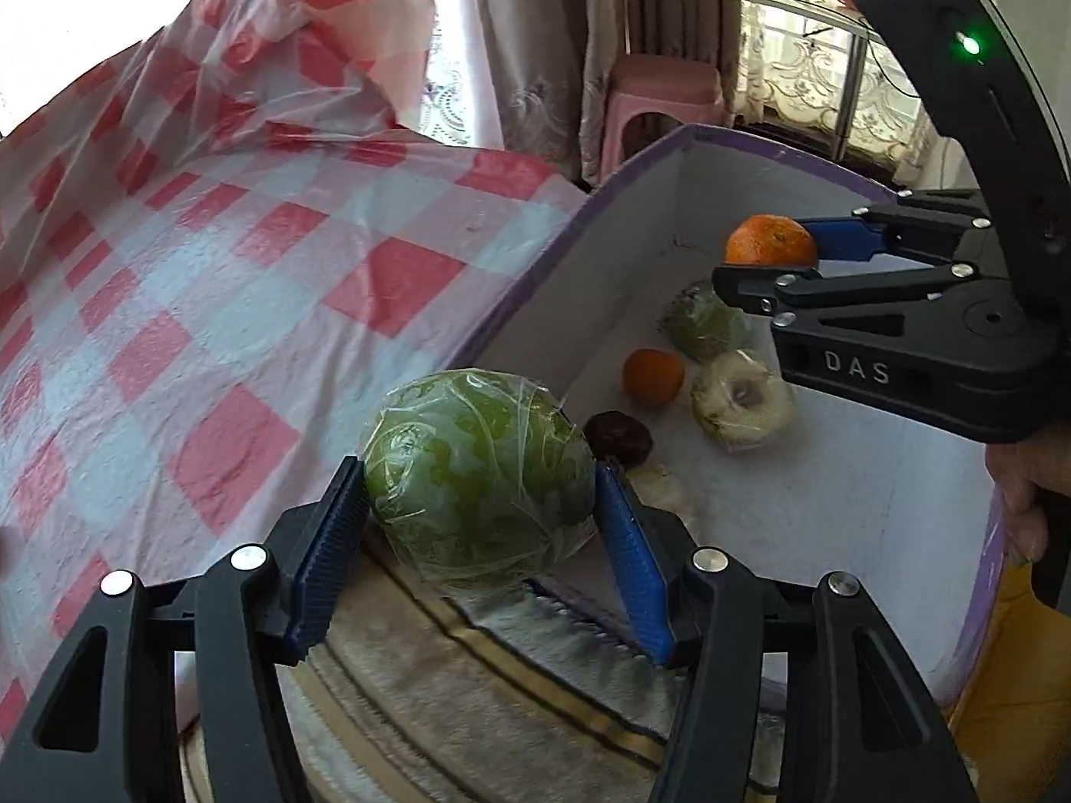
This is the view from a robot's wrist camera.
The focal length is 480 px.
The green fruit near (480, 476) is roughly 5.2 centimeters across.
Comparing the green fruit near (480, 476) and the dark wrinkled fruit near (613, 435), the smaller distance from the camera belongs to the green fruit.
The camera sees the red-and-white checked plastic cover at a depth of 24.1 centimeters.
